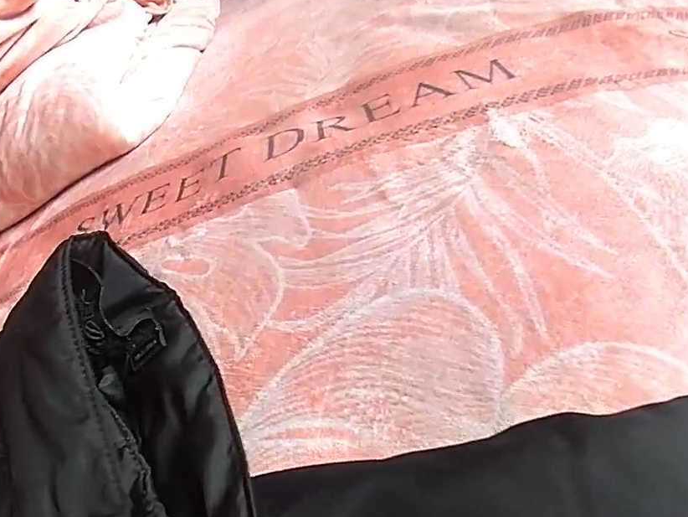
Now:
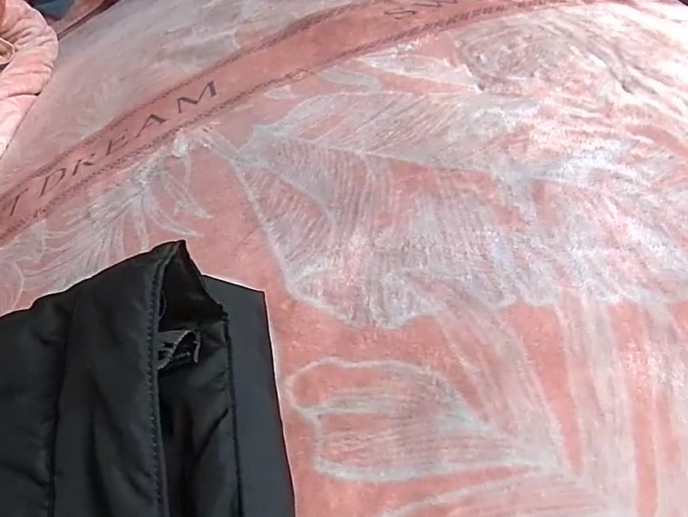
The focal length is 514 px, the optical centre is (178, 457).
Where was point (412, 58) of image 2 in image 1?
out of view
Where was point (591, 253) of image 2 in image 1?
out of view
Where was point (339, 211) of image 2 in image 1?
out of view
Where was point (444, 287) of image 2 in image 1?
out of view
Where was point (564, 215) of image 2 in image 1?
out of view
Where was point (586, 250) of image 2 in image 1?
out of view
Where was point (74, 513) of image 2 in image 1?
moved
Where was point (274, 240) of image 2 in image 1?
out of view
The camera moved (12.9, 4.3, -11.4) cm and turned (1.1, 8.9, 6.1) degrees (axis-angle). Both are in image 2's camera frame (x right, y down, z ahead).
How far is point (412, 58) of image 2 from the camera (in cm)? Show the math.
Same point in image 1: out of view, so can't triangulate
Depth by eye ≈ 25.6 cm
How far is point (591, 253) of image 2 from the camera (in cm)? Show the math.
Same point in image 1: out of view, so can't triangulate
Depth by eye ≈ 14.7 cm
